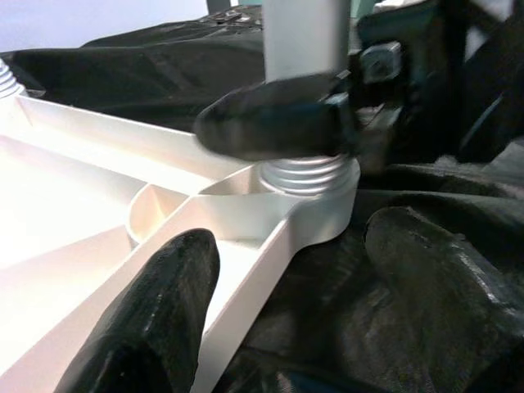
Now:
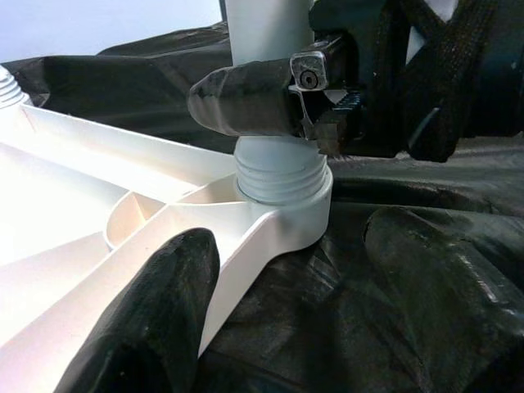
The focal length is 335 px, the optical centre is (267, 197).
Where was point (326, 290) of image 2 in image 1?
[342, 283]
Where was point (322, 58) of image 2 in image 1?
moved
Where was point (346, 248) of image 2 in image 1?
[358, 243]
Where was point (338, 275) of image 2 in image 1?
[353, 269]
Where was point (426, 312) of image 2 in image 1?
on the gripper
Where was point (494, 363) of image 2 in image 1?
on the gripper
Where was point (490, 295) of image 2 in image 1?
on the gripper
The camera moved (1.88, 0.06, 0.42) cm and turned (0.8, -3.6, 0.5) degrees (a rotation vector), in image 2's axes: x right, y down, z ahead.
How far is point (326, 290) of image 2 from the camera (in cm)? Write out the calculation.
In image 1: (342, 283)
Lens distortion: small
Corrected for the turn = (342, 283) rotated by (-0.8, 3.6, -0.5) degrees = (366, 289)
Shift in x = 366 - 326 = 40 px
Pixels from centre = 366 - 267 = 99 px
Depth = (focal length * move right - pixels from centre * move ahead) / shift = (335 * 1.88 - 99 * 0.42) / 40 = (629.8 - 41.58) / 40 = 588.22 / 40 = 14.7 cm
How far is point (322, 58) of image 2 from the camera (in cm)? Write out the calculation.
In image 1: it moved, so can't triangulate
Depth ~ 9.1 cm
